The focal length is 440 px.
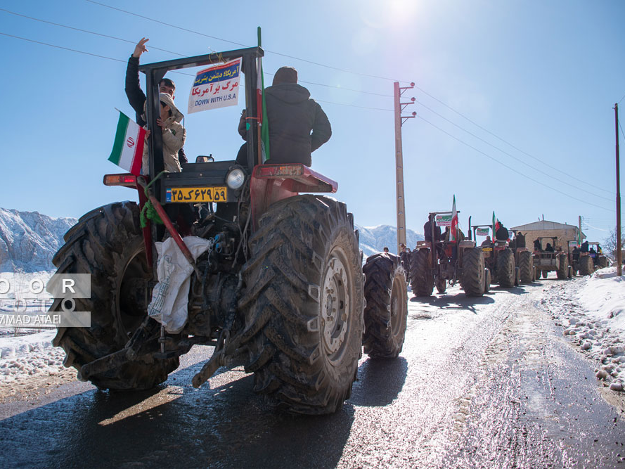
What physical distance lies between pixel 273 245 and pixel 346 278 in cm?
99

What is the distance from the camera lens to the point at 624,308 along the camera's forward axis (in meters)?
7.35

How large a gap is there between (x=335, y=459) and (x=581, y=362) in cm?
358

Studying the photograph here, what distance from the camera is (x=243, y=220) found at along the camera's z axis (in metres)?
3.18

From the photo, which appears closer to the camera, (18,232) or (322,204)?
(322,204)

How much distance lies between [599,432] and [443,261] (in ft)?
35.1

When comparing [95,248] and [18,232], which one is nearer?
[95,248]

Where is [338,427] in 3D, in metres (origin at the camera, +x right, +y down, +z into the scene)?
(0.17, 1.28, 2.90)

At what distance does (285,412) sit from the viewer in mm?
3165

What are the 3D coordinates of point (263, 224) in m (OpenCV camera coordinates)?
(-0.33, -0.07, 2.86)

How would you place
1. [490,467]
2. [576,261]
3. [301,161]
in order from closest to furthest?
[490,467], [301,161], [576,261]

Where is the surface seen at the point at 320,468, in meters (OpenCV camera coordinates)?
(0.04, 1.24, 2.31)

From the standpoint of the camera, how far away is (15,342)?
210 inches

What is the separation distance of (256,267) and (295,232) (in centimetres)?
33

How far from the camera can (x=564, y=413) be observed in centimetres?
319

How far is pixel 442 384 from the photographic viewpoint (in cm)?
392

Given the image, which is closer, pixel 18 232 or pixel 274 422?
pixel 274 422

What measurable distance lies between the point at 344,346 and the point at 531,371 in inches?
86.6

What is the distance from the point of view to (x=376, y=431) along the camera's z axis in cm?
286

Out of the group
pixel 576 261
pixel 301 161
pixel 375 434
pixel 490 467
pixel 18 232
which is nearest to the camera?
pixel 490 467

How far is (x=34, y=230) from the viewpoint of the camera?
57893 mm

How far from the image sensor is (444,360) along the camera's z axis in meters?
4.88

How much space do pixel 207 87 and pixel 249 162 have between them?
661 mm
